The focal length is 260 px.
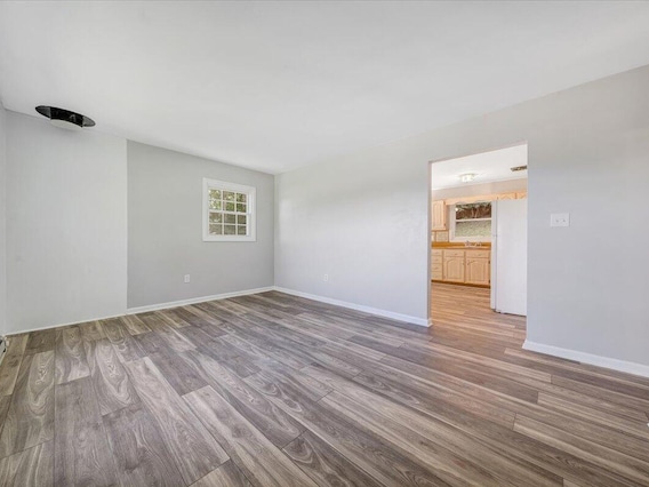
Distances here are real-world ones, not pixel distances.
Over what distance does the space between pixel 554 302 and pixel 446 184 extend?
458 cm

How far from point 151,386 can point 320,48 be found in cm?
275

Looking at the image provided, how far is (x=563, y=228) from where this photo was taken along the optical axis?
7.87 ft

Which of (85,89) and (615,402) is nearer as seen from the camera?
(615,402)

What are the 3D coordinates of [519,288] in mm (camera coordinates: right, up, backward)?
(2777, -643, -3748)

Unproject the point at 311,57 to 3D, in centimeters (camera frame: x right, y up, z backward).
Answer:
(-10, 142, -195)

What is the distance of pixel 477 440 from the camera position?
139cm

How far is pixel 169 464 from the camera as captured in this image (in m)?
1.20

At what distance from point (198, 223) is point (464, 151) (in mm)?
4025

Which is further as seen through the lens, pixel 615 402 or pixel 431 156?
pixel 431 156

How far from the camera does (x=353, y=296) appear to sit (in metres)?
4.07

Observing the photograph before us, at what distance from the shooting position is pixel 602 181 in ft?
7.32

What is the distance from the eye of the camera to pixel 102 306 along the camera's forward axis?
3340 millimetres

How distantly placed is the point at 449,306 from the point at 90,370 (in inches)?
178

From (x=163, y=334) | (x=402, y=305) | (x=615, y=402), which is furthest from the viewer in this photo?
(x=402, y=305)

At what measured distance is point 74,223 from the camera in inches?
123

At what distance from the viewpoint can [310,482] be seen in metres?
1.13

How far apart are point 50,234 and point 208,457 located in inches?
134

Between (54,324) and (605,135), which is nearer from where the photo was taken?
(605,135)

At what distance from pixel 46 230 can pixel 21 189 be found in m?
0.49

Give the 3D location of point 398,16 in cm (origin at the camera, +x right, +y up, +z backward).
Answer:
(45, 141, -160)

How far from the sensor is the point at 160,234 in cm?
386

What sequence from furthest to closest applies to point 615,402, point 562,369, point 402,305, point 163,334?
point 402,305, point 163,334, point 562,369, point 615,402
